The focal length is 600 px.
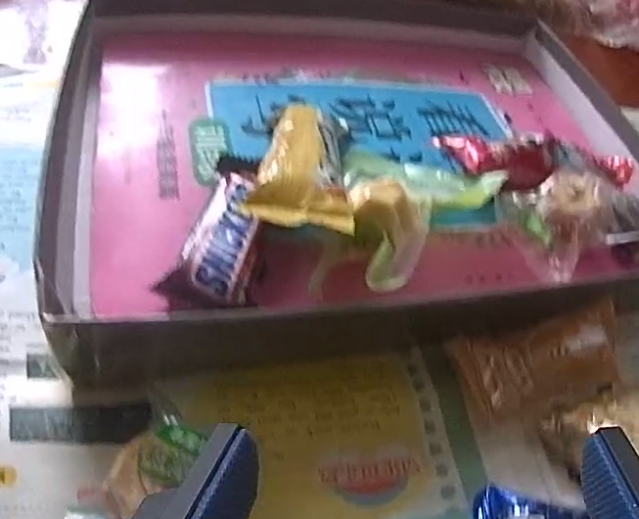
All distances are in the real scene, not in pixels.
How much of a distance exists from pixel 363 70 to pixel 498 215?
136mm

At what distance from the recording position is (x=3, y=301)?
0.217 m

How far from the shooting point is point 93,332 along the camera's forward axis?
17.7 cm

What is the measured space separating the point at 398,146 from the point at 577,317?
12.8 cm

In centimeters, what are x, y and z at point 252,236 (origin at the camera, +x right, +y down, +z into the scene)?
(-2.5, -0.8, 22.4)

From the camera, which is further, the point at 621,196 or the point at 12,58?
the point at 12,58

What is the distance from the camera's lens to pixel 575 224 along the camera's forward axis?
250 millimetres

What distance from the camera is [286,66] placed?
0.337 metres

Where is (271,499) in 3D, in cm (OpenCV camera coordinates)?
(-1.8, 7.9, 18.9)

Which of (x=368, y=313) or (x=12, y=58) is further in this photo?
(x=12, y=58)

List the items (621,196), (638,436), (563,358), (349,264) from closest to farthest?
(638,436) → (563,358) → (349,264) → (621,196)

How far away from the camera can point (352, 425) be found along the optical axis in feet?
0.690

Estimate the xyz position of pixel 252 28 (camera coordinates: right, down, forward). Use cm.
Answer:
(-4.4, -13.9, 35.0)

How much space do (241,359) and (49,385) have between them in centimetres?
7.2

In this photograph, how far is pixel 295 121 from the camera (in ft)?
0.828

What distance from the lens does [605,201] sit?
0.255 metres

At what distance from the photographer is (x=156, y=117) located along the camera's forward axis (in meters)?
0.286

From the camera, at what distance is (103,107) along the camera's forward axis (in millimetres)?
284

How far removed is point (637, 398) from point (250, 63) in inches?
10.44

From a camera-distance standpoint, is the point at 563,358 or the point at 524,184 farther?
the point at 524,184

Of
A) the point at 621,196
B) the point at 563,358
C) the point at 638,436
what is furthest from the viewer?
the point at 621,196

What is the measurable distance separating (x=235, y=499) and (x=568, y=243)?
0.648 ft

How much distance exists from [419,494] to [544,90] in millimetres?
294
